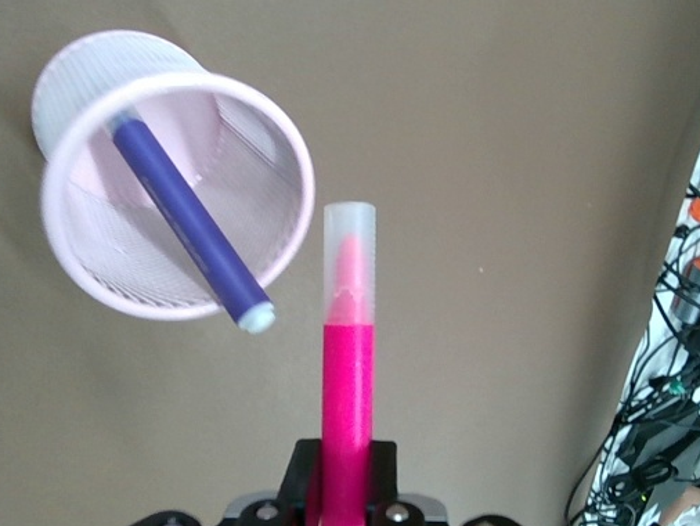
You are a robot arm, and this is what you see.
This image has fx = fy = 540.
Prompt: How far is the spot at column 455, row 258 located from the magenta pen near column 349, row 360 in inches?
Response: 11.6

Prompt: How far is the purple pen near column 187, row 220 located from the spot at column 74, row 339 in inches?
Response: 5.4

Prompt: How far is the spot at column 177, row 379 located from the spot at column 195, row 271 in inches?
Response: 5.7

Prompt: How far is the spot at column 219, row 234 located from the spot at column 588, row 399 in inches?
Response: 26.3

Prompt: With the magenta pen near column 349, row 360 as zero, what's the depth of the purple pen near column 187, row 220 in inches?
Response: 2.5

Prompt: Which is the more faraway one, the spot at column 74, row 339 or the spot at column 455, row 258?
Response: spot at column 455, row 258

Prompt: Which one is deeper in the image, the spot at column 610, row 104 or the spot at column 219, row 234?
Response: spot at column 610, row 104

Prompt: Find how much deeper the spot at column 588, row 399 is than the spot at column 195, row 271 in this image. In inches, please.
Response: 19.3

